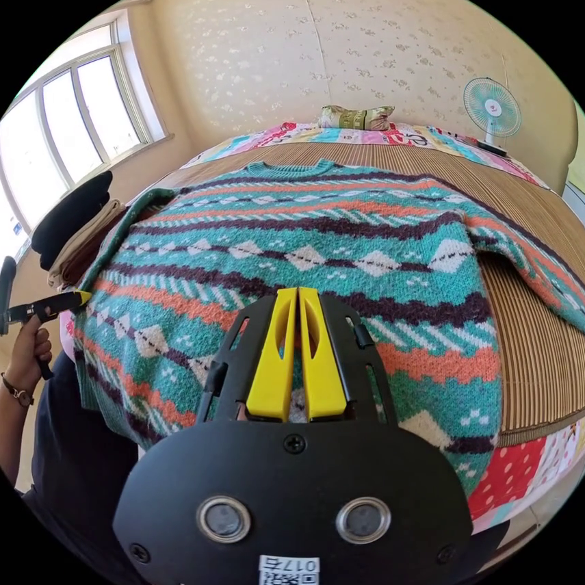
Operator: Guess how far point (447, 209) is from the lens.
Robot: 202 millimeters.
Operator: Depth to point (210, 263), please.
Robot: 226 millimeters.
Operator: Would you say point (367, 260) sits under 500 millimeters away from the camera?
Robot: Yes.
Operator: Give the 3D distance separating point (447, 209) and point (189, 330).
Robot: 356 millimeters.
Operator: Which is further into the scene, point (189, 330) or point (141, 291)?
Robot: Point (141, 291).
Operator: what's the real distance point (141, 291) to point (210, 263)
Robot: 112 millimeters.
